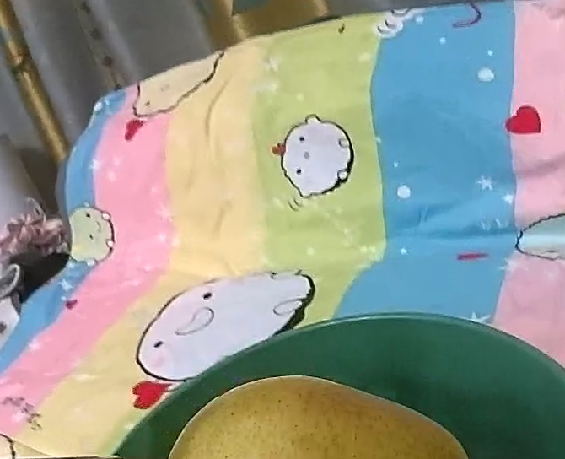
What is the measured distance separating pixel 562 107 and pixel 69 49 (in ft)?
3.139

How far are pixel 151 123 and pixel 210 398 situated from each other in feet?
1.414

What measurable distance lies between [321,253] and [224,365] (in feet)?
0.875

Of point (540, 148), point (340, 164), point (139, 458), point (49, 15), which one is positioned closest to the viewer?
point (139, 458)

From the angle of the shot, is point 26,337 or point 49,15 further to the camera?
point 49,15

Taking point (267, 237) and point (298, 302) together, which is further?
point (267, 237)

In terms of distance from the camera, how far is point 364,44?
1.495 ft

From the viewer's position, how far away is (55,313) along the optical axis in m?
0.580

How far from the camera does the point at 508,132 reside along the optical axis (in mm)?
372

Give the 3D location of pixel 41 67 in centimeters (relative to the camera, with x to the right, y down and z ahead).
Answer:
(-49.4, -36.9, 98.0)

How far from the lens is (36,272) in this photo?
2.432 feet

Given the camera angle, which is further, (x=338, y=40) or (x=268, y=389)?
(x=338, y=40)

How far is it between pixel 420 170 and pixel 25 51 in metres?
0.998

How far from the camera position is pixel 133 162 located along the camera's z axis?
0.594 meters

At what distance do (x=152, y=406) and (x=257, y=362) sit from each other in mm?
164

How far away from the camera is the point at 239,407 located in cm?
9.4

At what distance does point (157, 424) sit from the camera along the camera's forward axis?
0.218m

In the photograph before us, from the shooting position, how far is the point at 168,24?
973 mm

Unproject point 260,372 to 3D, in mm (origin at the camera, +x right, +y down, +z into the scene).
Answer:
(-11, 66, 234)

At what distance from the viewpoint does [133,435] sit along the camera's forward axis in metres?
0.212

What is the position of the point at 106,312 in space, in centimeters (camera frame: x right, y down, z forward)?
(-19.0, 8.2, 53.4)

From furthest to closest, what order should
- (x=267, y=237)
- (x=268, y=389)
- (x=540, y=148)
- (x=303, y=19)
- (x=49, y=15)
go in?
(x=49, y=15), (x=303, y=19), (x=267, y=237), (x=540, y=148), (x=268, y=389)

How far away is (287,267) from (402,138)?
16.1 cm
